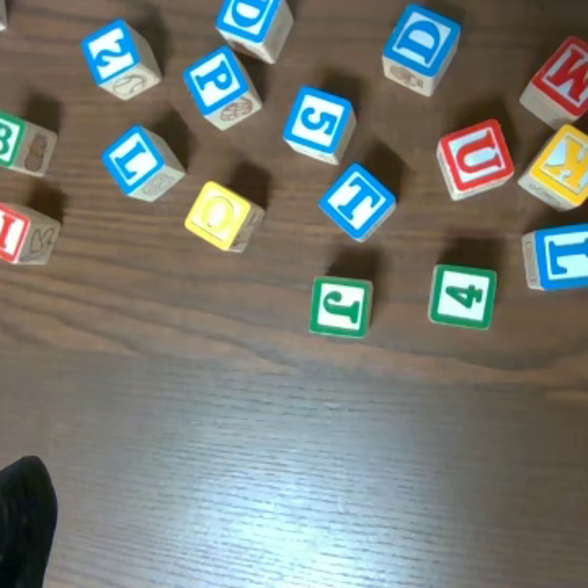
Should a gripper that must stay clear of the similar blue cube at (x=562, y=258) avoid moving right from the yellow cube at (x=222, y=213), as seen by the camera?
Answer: Yes.
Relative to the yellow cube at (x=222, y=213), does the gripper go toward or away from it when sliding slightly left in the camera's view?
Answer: Toward.
